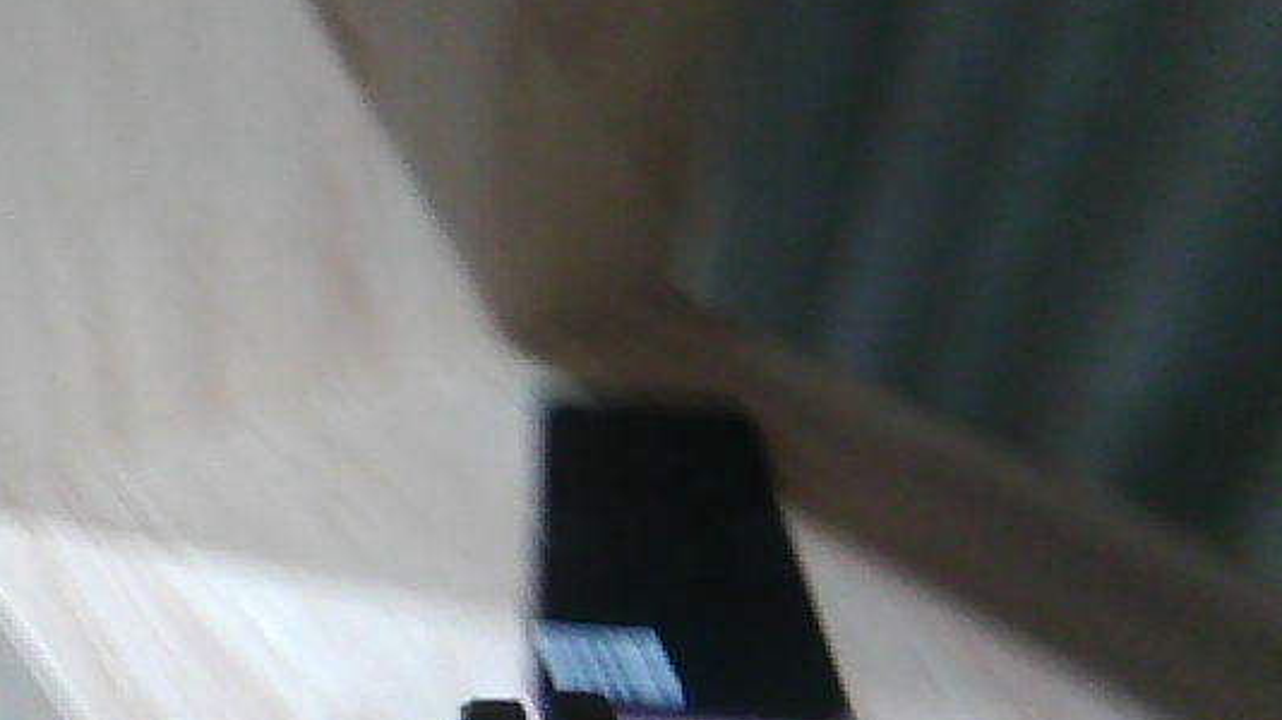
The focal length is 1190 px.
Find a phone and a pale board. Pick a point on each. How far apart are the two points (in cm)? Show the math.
Phone: pixel (680, 553), depth: about 33.6 cm
Pale board: pixel (248, 553), depth: about 32.7 cm
Difference across the image: about 12.0 cm
Depth difference = 33.6 - 32.7 = 0.9 cm
Distance = sqrt(difference across the image^2 + depth difference^2) = sqrt(12.0^2 + 0.9^2) = 12.0 cm
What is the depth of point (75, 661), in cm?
28.6
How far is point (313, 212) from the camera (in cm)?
37.5
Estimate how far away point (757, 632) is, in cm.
30.8
